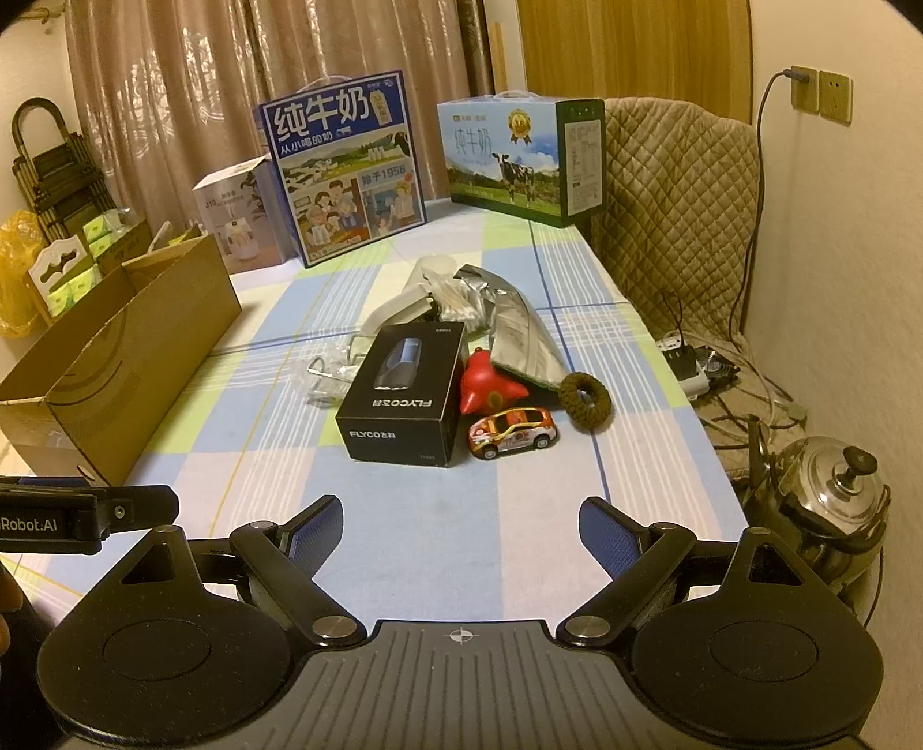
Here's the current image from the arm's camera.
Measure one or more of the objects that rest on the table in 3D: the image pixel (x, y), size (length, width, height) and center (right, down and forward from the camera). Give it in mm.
black shaver box: [401, 405], [124, 82, 45], [-37, 13, 347] mm
toy car: [516, 428], [64, 25, 21], [37, 43, 314] mm
red rubber toy: [486, 391], [56, 45, 42], [16, 16, 335] mm

